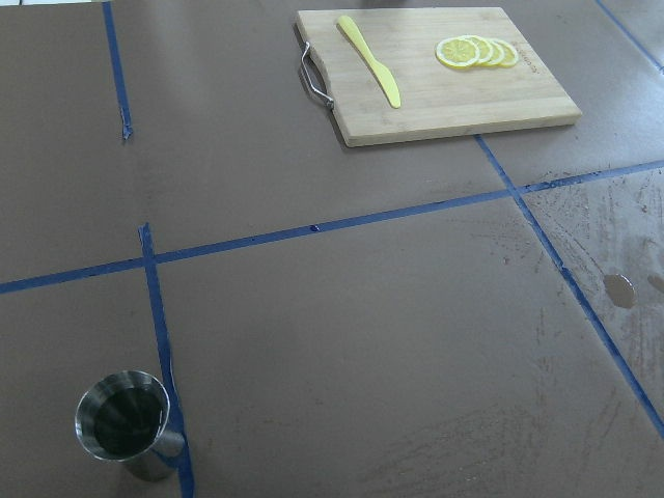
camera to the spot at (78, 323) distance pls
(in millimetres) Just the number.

396

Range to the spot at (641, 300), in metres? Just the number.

0.503

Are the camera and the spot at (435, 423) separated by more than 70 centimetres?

no

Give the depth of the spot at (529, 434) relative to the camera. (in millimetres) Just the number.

408

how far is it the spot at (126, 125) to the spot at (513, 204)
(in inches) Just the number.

17.1

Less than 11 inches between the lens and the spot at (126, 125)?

no

